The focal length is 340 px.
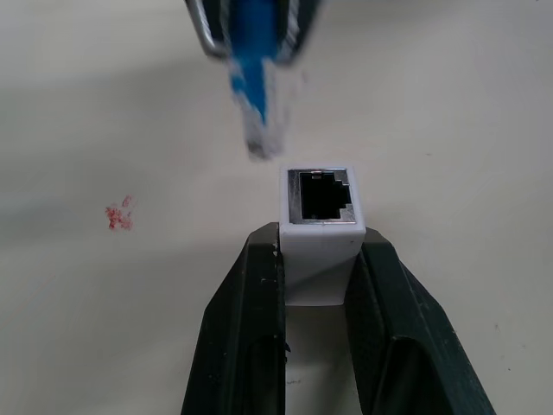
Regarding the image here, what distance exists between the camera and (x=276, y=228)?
0.088 meters

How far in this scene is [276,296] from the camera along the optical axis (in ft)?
0.213

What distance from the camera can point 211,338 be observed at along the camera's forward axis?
0.062m

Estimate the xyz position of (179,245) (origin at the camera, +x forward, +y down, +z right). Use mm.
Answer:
(106, 12, -30)

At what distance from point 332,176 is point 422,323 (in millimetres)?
37

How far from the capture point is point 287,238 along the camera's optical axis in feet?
0.243

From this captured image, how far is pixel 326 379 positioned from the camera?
0.086m

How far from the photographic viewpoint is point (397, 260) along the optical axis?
73 mm

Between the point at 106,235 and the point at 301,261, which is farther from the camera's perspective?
the point at 106,235

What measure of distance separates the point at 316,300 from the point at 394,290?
0.026 metres

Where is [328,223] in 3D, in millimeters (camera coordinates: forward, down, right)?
(74, 3, 11)

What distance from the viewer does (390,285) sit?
6.7cm

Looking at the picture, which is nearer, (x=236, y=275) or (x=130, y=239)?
(x=236, y=275)

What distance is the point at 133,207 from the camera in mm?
115

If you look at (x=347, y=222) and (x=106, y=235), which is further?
(x=106, y=235)

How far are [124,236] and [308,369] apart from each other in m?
0.070
